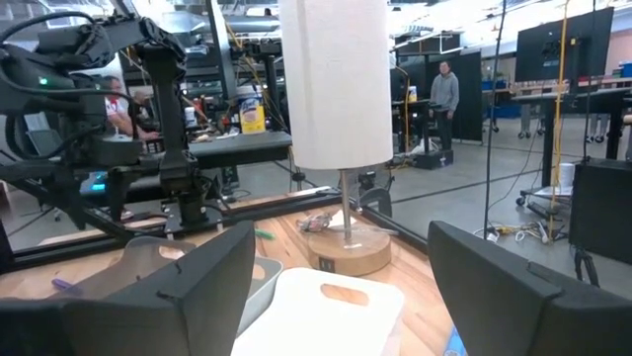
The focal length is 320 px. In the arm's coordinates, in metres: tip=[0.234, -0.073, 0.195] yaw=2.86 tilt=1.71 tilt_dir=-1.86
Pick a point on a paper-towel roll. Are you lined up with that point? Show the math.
Paper-towel roll: at (334, 30)
Spot straight below the gripper: below the picture
Error right in the picture ≈ 0.025 m
Error up in the picture ≈ 0.316 m
Picture right, in the arm's axes = (cos(yaw), sin(yaw)) = (cos(2.86), sin(2.86)) = (-0.961, 0.278)
Picture up, in the arm's axes = (-sin(yaw), cos(yaw)) = (-0.278, -0.961)
Move = error right × picture right + error up × picture up = 0.025 × (-0.961, 0.278) + 0.316 × (-0.278, -0.961) = (-0.112, -0.297) m
Goal = tip + move = (0.234, -0.073) + (-0.112, -0.297) = (0.122, -0.370) m
Length of the move = √((-0.112)² + (-0.297)²) = 0.317 m
Lined up (within 0.02 m)? 0.317 ≥ 0.02, so no
